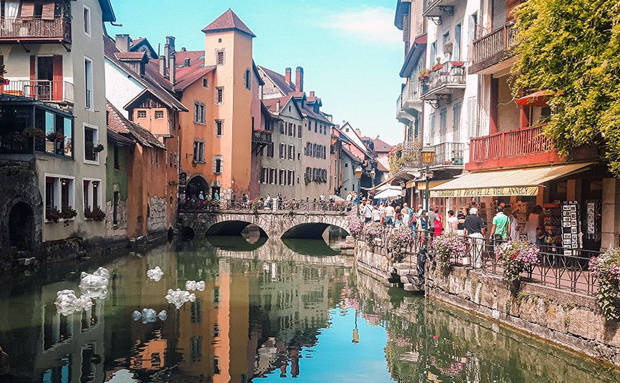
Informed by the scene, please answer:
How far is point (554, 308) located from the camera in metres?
14.7

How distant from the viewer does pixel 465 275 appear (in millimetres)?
19806

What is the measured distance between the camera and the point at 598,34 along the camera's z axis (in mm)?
14962

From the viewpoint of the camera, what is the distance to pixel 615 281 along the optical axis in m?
12.4

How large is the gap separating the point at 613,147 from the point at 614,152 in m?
0.74

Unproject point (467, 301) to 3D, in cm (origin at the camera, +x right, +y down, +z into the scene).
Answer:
(429, 299, 1937)

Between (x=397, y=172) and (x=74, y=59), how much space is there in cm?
1667

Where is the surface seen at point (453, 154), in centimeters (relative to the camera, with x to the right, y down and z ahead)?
(585, -148, 2904)

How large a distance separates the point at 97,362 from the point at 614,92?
1137 centimetres

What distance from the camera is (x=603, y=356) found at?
509 inches

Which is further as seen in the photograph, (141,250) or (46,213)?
(141,250)

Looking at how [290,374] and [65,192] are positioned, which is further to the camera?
[65,192]

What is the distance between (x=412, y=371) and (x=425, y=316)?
6018 millimetres

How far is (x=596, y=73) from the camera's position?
47.3 ft

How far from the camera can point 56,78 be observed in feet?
105

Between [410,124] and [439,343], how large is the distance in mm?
29029

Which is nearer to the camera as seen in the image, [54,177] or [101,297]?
[101,297]

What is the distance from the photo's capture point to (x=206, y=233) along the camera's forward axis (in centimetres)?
5316

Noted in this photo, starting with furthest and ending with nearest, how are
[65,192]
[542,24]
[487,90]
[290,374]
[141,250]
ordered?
[141,250]
[65,192]
[487,90]
[542,24]
[290,374]

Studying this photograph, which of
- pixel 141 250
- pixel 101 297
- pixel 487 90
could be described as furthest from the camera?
pixel 141 250

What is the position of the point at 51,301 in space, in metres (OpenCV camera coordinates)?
(-7.56, 3.19, 20.13)

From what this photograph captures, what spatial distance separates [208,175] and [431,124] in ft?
92.3

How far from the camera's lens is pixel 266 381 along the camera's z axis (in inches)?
502
